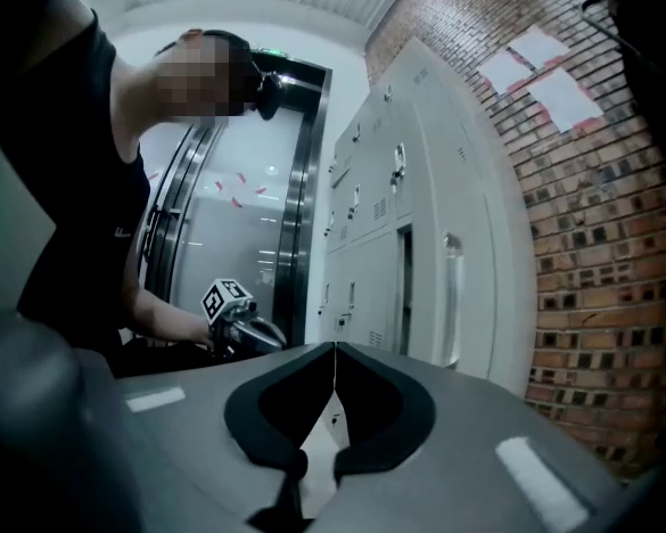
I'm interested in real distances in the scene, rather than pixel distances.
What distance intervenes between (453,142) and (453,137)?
0.061 ft

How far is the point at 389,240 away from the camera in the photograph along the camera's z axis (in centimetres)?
51.6

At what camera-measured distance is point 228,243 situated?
110.6 cm

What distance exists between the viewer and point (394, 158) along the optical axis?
522 millimetres

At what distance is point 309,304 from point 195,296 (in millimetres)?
794

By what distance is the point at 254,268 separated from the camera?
1.128m

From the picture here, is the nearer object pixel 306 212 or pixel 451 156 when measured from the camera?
pixel 451 156

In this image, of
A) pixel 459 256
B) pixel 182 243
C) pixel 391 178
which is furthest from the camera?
pixel 182 243

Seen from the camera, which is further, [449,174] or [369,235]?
[369,235]

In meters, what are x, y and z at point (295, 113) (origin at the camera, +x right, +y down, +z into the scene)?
(-0.412, -1.623, 1.443)

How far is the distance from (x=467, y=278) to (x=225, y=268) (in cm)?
127.4

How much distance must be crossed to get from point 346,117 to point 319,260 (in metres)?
1.389

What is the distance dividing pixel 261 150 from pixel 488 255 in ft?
5.592

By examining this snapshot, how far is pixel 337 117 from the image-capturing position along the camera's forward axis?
132.7cm

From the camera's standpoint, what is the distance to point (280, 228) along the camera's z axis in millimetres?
1219

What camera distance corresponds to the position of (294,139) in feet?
4.541

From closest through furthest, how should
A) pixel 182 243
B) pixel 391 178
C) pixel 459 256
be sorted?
1. pixel 459 256
2. pixel 391 178
3. pixel 182 243

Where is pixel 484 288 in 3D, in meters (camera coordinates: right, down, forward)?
(0.273, 0.041, 0.247)

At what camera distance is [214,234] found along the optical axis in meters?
1.087

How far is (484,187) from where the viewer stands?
0.250 metres

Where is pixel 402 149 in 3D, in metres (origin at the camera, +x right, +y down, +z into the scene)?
(0.231, -0.393, 0.485)

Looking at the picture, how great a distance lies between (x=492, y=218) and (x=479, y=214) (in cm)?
2.7

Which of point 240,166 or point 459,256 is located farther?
point 240,166
